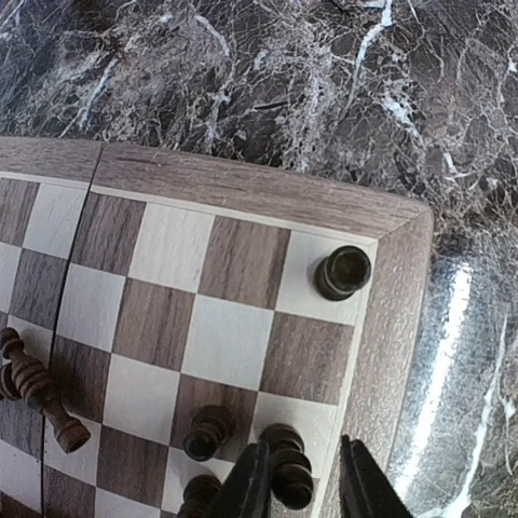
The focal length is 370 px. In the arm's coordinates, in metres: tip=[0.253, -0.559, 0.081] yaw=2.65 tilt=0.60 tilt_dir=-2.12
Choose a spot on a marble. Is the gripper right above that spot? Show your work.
Marble: pixel (491, 112)
Where the gripper would land: (304, 452)
Error right in the picture ≈ 0.110 m
Error up in the picture ≈ 0.148 m
Picture right, in the arm's axes = (cos(yaw), sin(yaw)) = (cos(2.65), sin(2.65)) = (-0.882, 0.472)
Picture up, in the arm's axes = (-sin(yaw), cos(yaw)) = (-0.472, -0.882)
Move = error right × picture right + error up × picture up = 0.110 × (-0.882, 0.472) + 0.148 × (-0.472, -0.882) = (-0.167, -0.079) m
New position = tip + move = (0.253, -0.559) + (-0.167, -0.079) = (0.086, -0.638) m
Length of the move = √((-0.167)² + (-0.079)²) = 0.185 m
Lined up (within 0.02 m)? 0.185 ≥ 0.02, so no
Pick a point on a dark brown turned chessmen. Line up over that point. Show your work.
Dark brown turned chessmen: pixel (36, 385)
Where the gripper would land: (304, 452)
Error right in the picture ≈ -0.101 m
Error up in the picture ≈ 0.011 m
Picture right, in the arm's axes = (cos(yaw), sin(yaw)) = (cos(2.65), sin(2.65)) = (-0.882, 0.472)
Picture up, in the arm's axes = (-sin(yaw), cos(yaw)) = (-0.472, -0.882)
Move = error right × picture right + error up × picture up = -0.101 × (-0.882, 0.472) + 0.011 × (-0.472, -0.882) = (0.084, -0.057) m
New position = tip + move = (0.253, -0.559) + (0.084, -0.057) = (0.337, -0.616) m
Length of the move = √(0.084² + (-0.057)²) = 0.102 m
Lined up before moving (within 0.02 m)? 0.102 ≥ 0.02, so no
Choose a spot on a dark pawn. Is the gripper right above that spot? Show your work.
Dark pawn: pixel (213, 426)
Where the gripper would land: (304, 452)
Error right in the picture ≈ -0.030 m
Error up in the picture ≈ 0.003 m
Picture right, in the arm's axes = (cos(yaw), sin(yaw)) = (cos(2.65), sin(2.65)) = (-0.882, 0.472)
Picture up, in the arm's axes = (-sin(yaw), cos(yaw)) = (-0.472, -0.882)
Move = error right × picture right + error up × picture up = -0.030 × (-0.882, 0.472) + 0.003 × (-0.472, -0.882) = (0.025, -0.017) m
New position = tip + move = (0.253, -0.559) + (0.025, -0.017) = (0.278, -0.576) m
Length of the move = √(0.025² + (-0.017)²) = 0.030 m
Lined up (within 0.02 m)? 0.030 ≥ 0.02, so no
